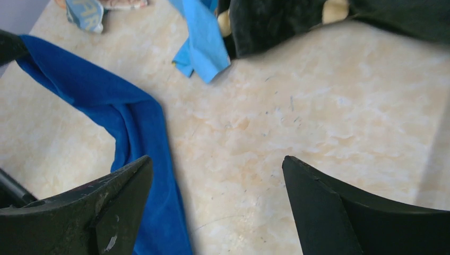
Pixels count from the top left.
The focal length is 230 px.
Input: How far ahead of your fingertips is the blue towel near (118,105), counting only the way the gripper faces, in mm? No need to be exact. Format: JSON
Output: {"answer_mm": 202}
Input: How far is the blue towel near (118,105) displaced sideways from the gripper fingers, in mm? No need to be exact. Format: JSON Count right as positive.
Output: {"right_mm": -178}
